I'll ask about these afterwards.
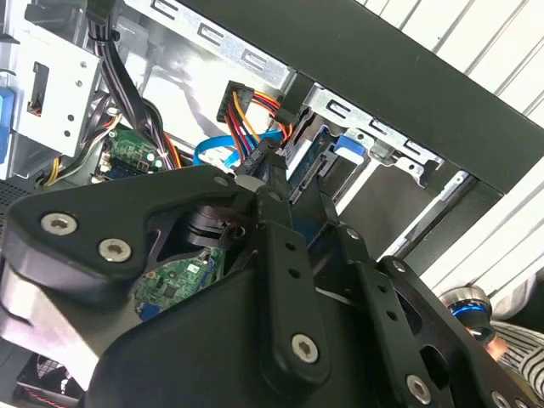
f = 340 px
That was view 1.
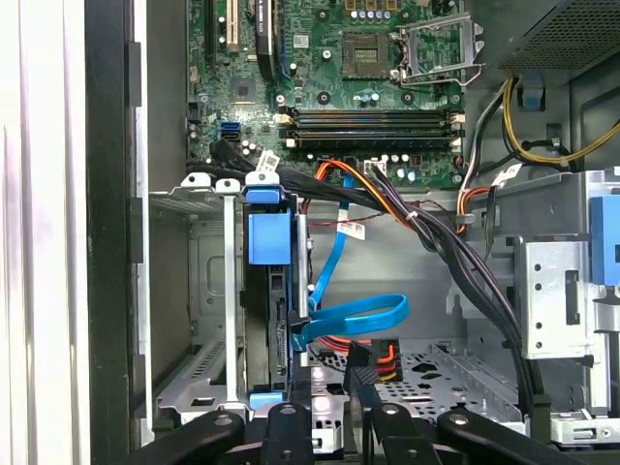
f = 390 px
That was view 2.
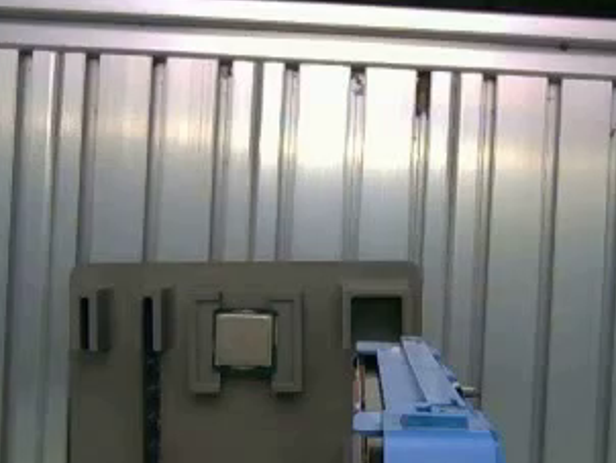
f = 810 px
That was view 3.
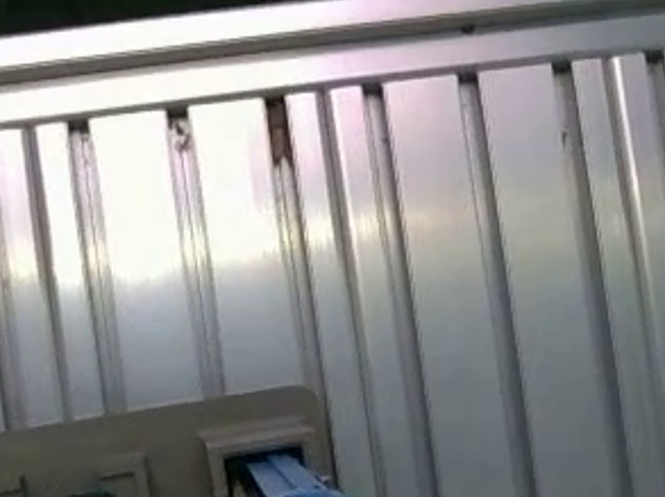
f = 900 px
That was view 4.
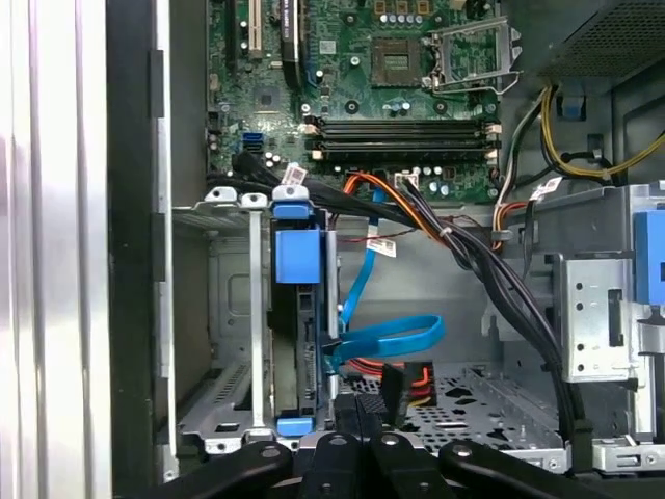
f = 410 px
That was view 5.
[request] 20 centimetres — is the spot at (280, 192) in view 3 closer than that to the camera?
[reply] nope
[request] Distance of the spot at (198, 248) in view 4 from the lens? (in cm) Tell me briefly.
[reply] Around 36.3 centimetres.
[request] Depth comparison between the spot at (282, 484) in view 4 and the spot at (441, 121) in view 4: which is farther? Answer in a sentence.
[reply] The spot at (441, 121) in view 4 is farther.
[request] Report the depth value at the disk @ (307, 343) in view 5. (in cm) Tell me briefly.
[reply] Approximately 20.5 centimetres.
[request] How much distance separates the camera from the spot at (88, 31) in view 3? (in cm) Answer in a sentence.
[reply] The spot at (88, 31) in view 3 sits about 49.8 centimetres away.
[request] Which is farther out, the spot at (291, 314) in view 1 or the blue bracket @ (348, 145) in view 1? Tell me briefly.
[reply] The blue bracket @ (348, 145) in view 1.
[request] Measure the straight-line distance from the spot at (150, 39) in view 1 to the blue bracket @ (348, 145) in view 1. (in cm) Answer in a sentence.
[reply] I'd say 17.7 centimetres.
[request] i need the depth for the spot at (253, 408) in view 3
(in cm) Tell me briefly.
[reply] About 48.1 centimetres.
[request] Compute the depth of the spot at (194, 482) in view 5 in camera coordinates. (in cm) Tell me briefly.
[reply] Depth: 9.6 centimetres.
